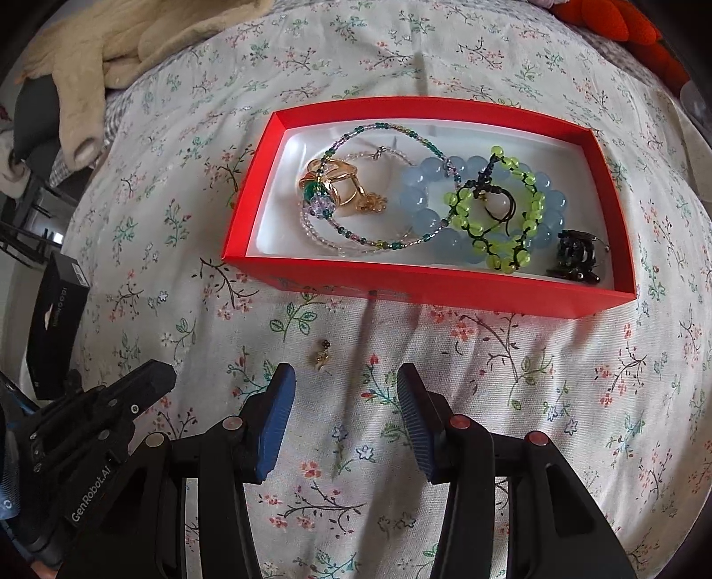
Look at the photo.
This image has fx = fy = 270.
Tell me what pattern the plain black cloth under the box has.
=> The cloth isn't plain black; it's off-white with flowers.
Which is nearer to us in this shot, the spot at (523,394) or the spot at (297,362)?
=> spot at (523,394)
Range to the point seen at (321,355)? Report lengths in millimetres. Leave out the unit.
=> 147
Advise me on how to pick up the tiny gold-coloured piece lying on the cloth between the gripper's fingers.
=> Pinch it gently, without snagging the cloth.
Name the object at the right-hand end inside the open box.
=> It looks like a small dark claw-style hair clip.
